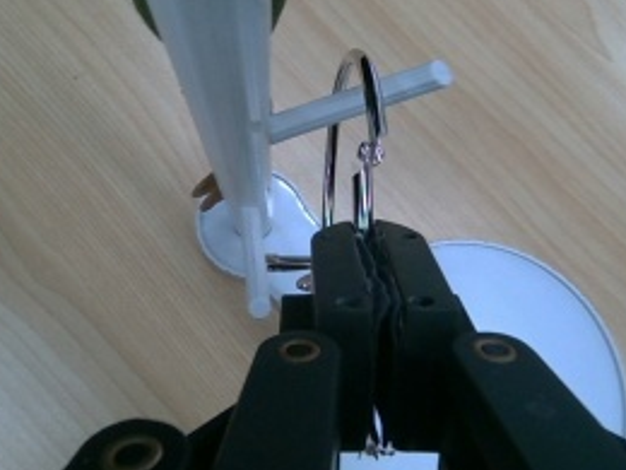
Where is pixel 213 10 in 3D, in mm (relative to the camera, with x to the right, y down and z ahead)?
(-16, -36, 83)

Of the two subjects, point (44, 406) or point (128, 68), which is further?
point (128, 68)

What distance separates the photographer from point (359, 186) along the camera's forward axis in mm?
142

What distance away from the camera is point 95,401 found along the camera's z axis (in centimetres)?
26.5

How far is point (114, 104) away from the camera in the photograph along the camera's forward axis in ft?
0.95

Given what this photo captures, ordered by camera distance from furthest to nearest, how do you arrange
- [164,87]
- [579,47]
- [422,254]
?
[579,47] > [164,87] > [422,254]

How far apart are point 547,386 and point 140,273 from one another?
0.24 metres

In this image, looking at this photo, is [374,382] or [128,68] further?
[128,68]

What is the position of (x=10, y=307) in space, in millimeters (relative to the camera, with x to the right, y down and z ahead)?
(-156, 37, 270)

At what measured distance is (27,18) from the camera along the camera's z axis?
296mm

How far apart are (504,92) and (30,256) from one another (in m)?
0.28

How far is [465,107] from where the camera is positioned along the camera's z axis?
303 millimetres

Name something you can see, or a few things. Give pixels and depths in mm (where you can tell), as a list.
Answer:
- metal ring [357,143]
- upright post [210,56]: 95 mm

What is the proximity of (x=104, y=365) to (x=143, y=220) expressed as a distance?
0.08 meters

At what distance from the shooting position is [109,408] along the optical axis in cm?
26.5

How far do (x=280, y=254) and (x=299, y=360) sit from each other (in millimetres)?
197

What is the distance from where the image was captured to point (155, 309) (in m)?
0.27

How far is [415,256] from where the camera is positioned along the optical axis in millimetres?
103
